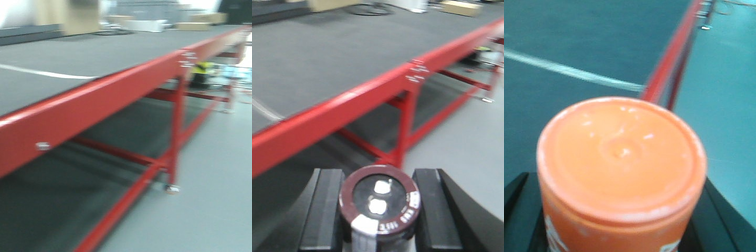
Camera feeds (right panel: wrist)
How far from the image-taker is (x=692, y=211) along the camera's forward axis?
88mm

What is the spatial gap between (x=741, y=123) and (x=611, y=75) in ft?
4.04

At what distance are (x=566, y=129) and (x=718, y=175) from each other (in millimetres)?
1485

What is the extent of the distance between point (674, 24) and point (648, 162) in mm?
899

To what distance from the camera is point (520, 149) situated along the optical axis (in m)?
0.52

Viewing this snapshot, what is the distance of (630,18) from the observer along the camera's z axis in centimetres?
92.3

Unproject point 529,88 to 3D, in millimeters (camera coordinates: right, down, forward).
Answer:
(-235, -89, 657)

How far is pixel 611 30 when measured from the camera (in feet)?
2.85

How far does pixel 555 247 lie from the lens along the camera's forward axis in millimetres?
92

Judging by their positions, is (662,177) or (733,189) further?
(733,189)

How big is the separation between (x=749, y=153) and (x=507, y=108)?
134.0 centimetres

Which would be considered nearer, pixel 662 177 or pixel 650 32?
pixel 662 177

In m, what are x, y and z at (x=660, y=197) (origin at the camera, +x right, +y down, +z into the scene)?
(0.008, 0.019, 0.080)

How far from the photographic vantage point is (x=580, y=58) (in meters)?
0.76

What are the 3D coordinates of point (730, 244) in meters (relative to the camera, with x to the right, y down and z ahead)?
(0.026, 0.031, 0.082)

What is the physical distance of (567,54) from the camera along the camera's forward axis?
767 mm

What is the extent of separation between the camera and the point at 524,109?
0.61m

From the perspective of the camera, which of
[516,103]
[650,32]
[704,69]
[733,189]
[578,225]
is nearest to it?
[578,225]

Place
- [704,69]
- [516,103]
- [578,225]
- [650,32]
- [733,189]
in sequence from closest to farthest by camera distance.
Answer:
[578,225], [516,103], [650,32], [733,189], [704,69]

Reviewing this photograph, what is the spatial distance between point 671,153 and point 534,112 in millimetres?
554

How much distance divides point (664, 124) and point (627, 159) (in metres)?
0.02

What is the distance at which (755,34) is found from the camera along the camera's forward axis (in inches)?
94.29

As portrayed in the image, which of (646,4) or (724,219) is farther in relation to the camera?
(646,4)
